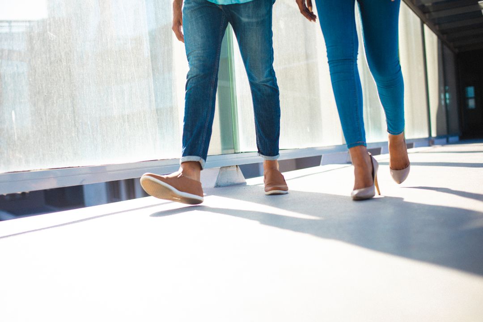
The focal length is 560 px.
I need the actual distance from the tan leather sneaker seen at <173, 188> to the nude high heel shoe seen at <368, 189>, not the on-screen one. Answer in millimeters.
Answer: 757
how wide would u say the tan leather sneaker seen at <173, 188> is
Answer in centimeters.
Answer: 10.9
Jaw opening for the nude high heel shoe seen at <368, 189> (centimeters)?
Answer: 9.2
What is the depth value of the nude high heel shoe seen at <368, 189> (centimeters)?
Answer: 213.2
